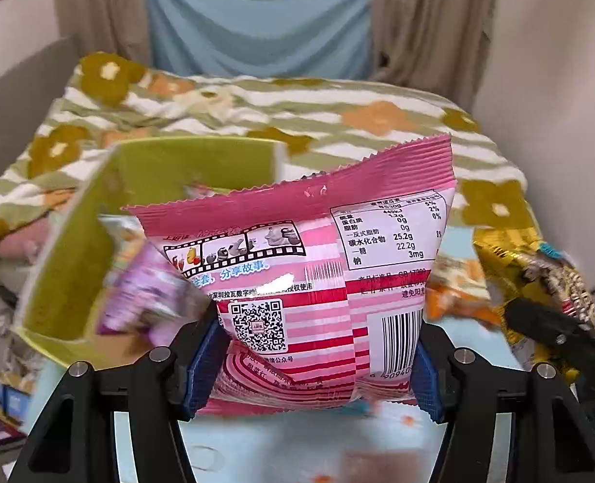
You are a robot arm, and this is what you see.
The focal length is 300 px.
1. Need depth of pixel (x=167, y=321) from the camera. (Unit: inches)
11.0 in.
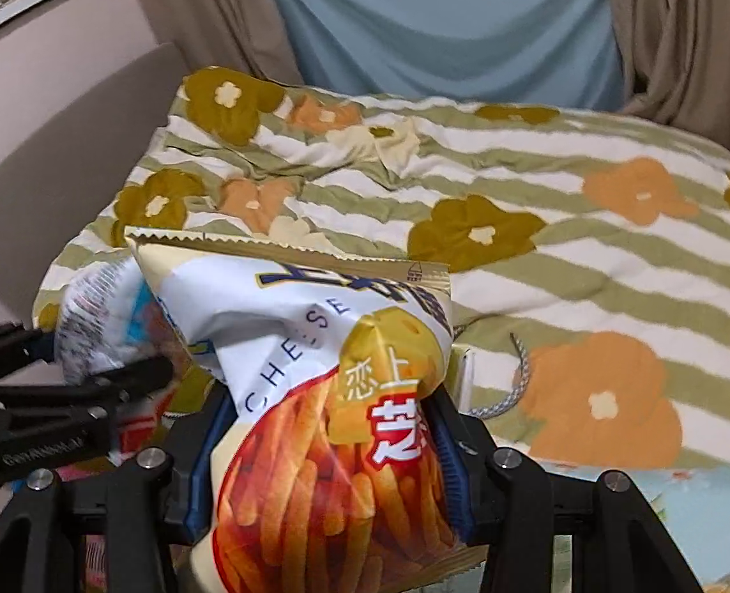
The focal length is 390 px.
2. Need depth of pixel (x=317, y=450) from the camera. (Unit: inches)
3.0 in.
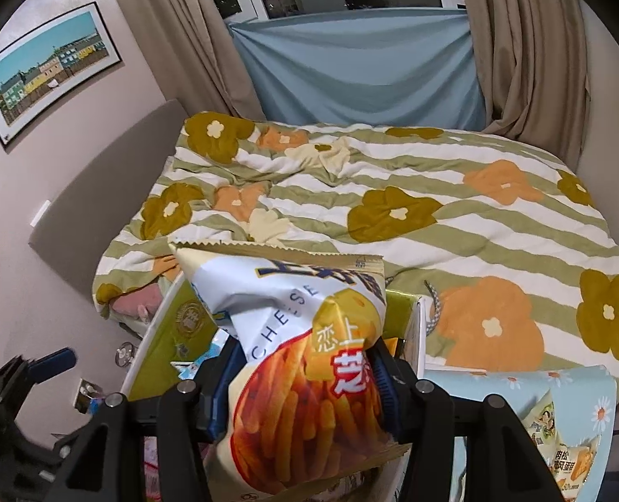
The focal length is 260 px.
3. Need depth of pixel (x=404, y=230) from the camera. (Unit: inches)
24.3 in.
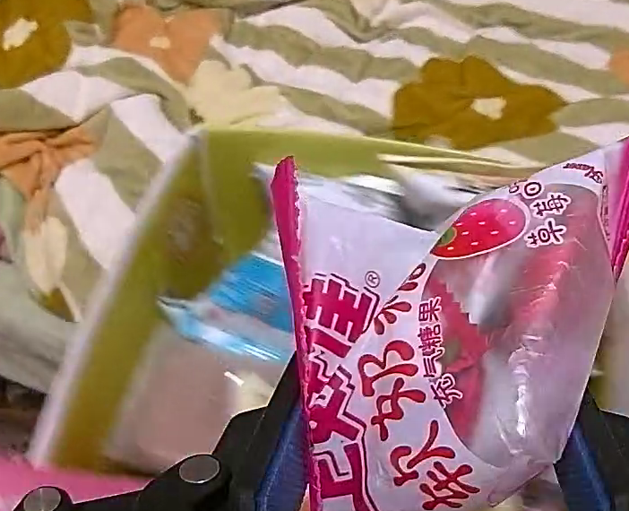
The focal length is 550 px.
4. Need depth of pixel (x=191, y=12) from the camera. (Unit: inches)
36.7 in.
